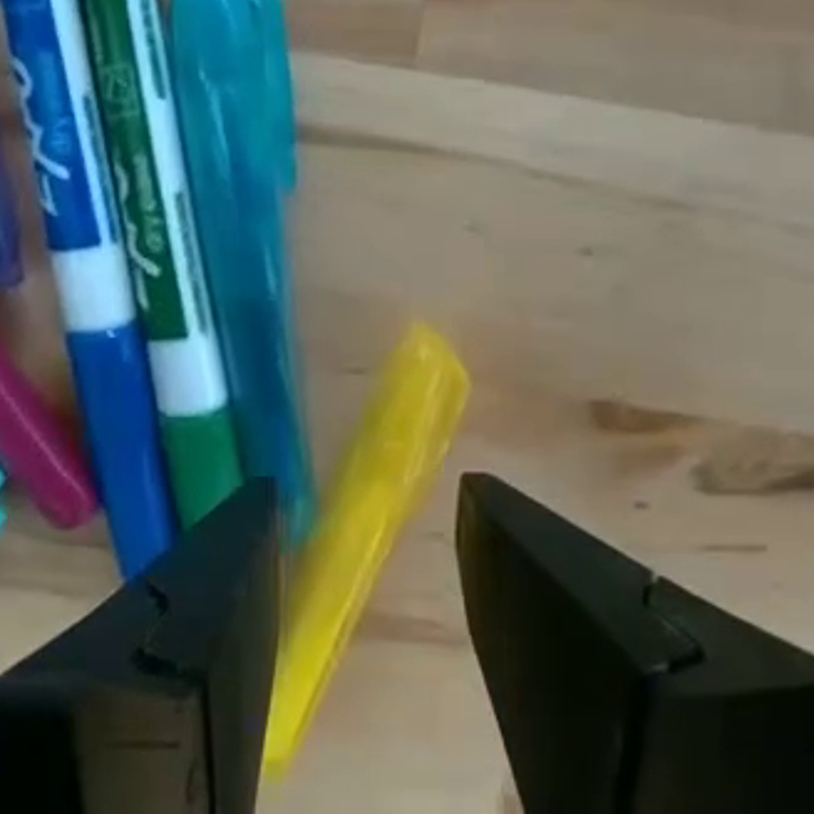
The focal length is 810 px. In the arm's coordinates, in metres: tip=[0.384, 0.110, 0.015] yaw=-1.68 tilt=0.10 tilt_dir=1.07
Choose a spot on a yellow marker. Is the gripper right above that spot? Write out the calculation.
Yellow marker: at (378, 428)
Where the gripper would land: (377, 455)
Offset right in the image: about 0.001 m
Offset up in the image: about 0.004 m
Image right, in the arm's axes = (cos(yaw), sin(yaw)) = (cos(-1.68), sin(-1.68)) = (-0.109, -0.994)
Image up, in the arm's axes = (-sin(yaw), cos(yaw)) = (0.994, -0.109)
Move = offset right * image right + offset up * image up = 0.001 * (-0.109, -0.994) + 0.004 * (0.994, -0.109) = (0.004, -0.001) m
Target = tip + move = (0.384, 0.110) + (0.004, -0.001) = (0.388, 0.109) m
Distance to move = sqrt(0.004^2 + (-0.001)^2) = 0.004 m
Lined up (within 0.02 m)? 0.004 < 0.02, so yes
